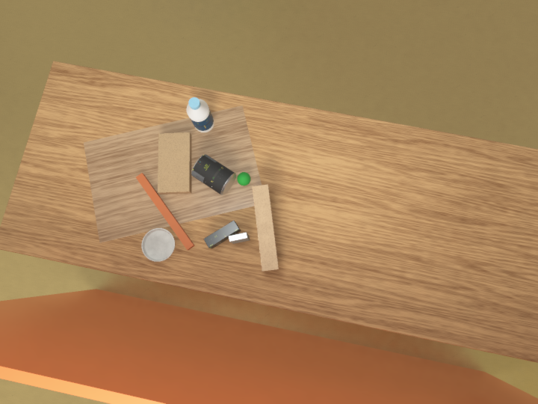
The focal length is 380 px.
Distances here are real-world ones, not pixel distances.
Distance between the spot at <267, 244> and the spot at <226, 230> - 12.5 centimeters
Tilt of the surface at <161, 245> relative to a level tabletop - 0 deg
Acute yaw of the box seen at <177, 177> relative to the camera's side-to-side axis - 88 deg
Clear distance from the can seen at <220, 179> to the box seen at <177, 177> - 0.9 centimeters
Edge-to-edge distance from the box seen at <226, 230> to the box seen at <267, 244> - 4.9 centimeters
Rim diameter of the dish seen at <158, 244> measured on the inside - 9.0 centimeters
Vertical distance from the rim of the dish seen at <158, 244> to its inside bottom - 1.2 centimeters
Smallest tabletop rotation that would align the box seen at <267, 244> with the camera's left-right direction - 83 deg
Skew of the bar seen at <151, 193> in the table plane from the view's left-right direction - 53 deg
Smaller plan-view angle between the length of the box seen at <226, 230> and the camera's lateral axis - 32 deg
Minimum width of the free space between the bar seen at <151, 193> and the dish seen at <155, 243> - 1.0 centimeters
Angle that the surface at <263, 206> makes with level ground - 0 deg
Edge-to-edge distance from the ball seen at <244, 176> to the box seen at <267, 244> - 2.6 centimeters
